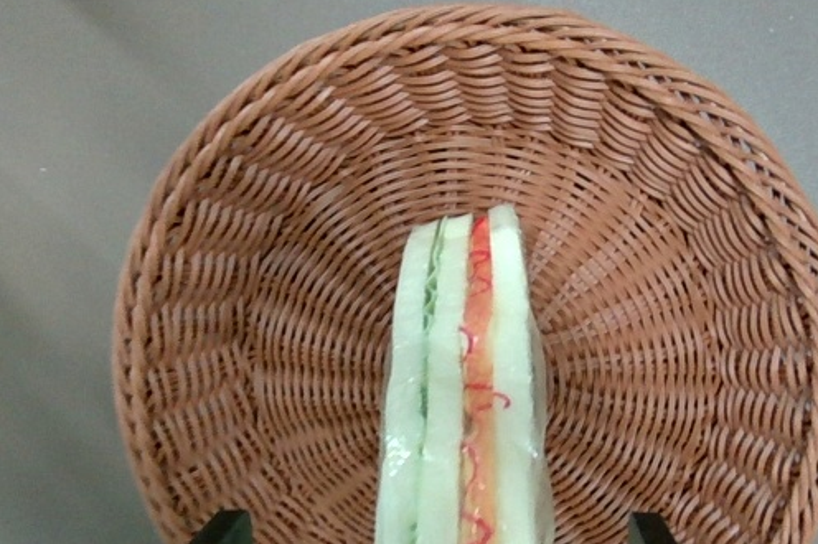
Query: Relative to the basket at x=258, y=323, is steering to the left a move toward or away from it?
Result: Toward
Query: Which way should the basket at x=258, y=323 slide to get farther from the centre of the photo, left or right?
Result: Left
